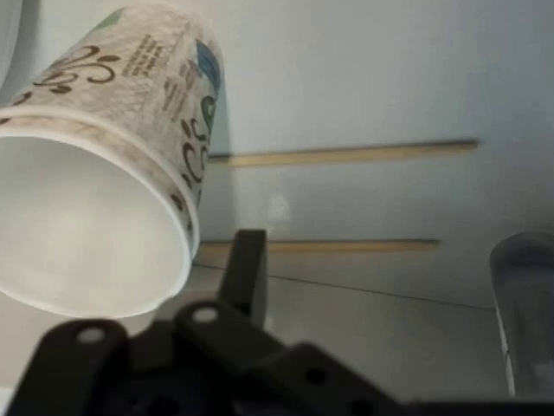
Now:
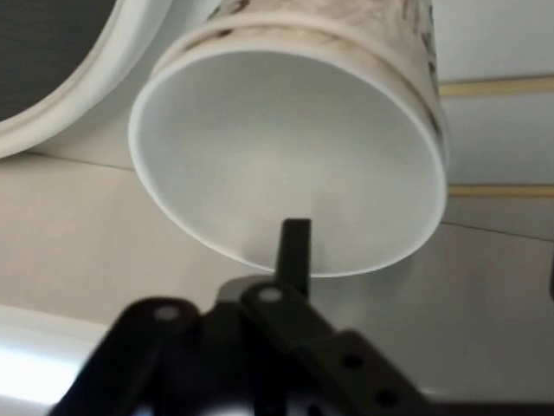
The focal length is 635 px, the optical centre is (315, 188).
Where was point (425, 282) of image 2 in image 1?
hidden
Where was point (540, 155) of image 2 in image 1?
[337, 215]
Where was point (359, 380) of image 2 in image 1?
on the gripper
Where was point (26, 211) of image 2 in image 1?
out of view
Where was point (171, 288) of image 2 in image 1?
[4, 340]
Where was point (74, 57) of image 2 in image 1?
out of view
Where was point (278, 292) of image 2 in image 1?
on the gripper
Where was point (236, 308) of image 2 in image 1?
on the gripper
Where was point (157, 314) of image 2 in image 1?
on the gripper
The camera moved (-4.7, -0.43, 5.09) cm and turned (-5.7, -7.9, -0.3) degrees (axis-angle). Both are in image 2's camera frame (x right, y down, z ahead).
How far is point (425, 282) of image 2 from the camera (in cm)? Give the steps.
Match in image 1: hidden, so can't triangulate
Depth: about 33.7 cm
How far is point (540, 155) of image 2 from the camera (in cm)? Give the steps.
Match in image 1: (337, 215)
Lens distortion: small
Without the rotation = (337, 215) rotated by (5.7, 7.9, 0.3) degrees = (426, 152)
Shift in x = 426 - 540 = -114 px
Pixels from centre = 426 - 315 = 111 px
Depth = (focal length * move right - pixels from centre * move ahead) / shift = (635 * (-4.7) - 111 * 5.09) / (-114) = (-2984.5 - 564.99) / (-114) = -3549.49 / (-114) = 31.1 cm
